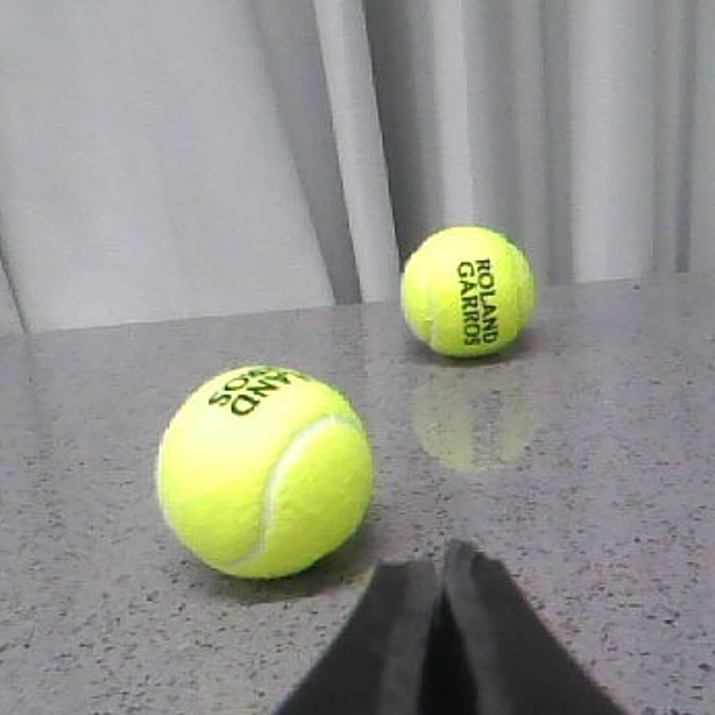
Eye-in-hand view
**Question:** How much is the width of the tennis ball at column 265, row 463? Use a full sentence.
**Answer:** A grasp on the tennis ball at column 265, row 463 requires a jaw opening of about 6.8 centimeters.

